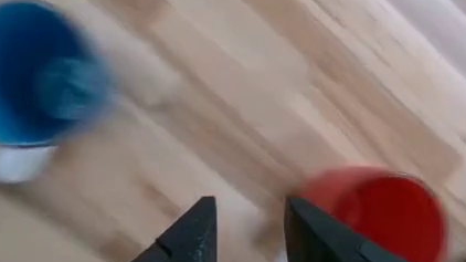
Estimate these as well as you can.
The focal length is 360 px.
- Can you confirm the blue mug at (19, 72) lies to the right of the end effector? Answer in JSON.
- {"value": false}
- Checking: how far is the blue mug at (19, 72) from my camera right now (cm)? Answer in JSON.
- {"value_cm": 26.3}
